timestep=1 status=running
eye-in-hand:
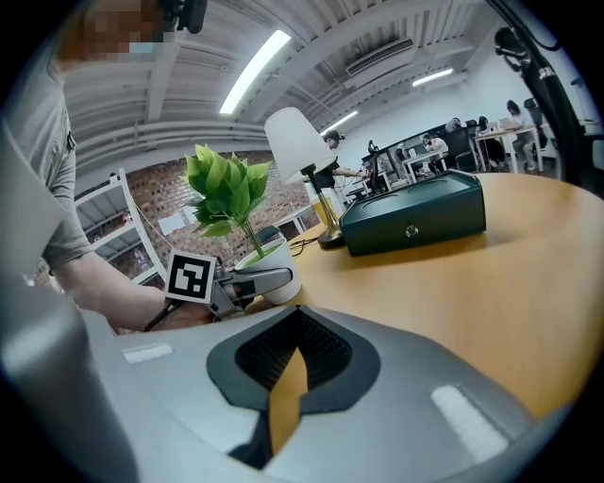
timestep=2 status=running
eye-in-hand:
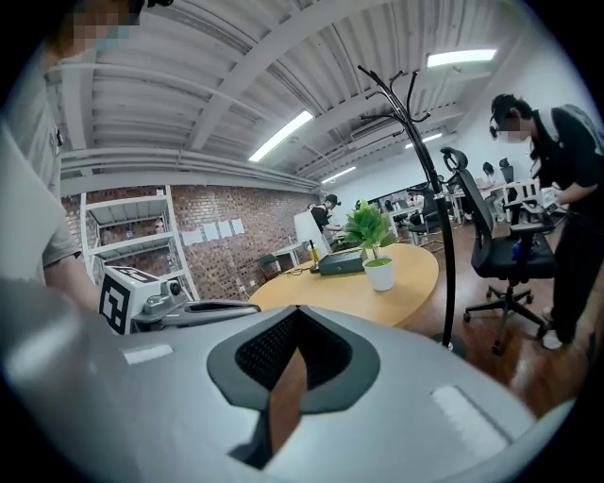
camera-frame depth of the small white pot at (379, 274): 0.41 m
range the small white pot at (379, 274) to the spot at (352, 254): 0.30 m
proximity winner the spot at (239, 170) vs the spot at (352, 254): the spot at (352, 254)
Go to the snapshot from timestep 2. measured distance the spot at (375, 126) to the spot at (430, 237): 2.70 m
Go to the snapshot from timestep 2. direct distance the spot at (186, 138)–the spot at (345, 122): 3.00 m
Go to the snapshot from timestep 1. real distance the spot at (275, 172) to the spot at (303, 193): 0.99 m
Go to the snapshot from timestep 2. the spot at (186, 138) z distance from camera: 1.61 m
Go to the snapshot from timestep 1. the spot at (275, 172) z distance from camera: 3.02 m
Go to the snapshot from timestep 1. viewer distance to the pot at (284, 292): 0.25 m
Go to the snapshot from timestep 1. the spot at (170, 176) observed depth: 1.51 m
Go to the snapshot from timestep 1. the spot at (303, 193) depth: 3.68 m
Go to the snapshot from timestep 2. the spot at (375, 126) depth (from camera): 2.37 m
